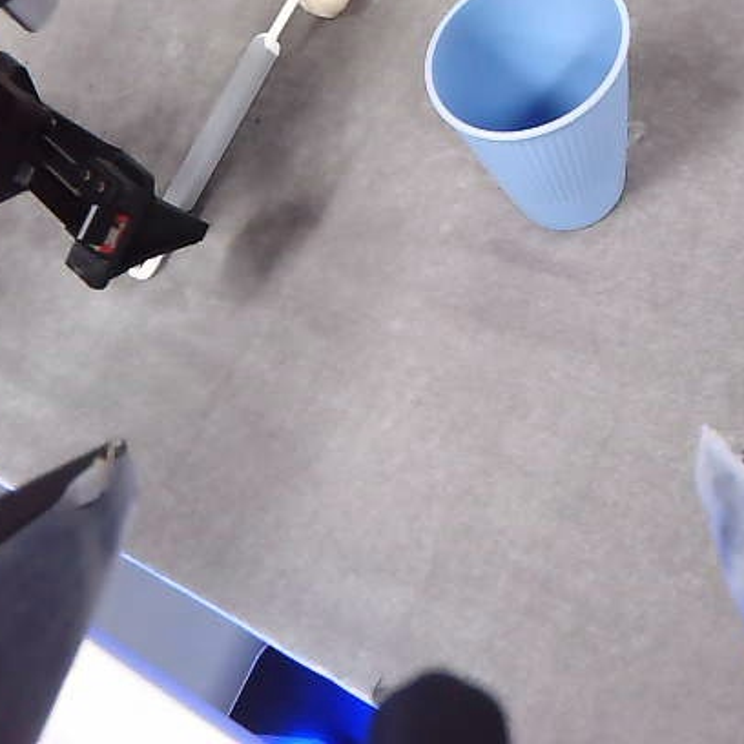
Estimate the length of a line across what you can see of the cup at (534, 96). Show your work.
Real size: about 7.9 cm
Edge pixels: (428, 95), (627, 98)
Size in pixels = sqrt((627 - 428)^2 + (98 - 95)^2) = 199 px
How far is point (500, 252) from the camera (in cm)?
42.0
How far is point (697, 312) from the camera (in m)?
0.376
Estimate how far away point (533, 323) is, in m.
0.400
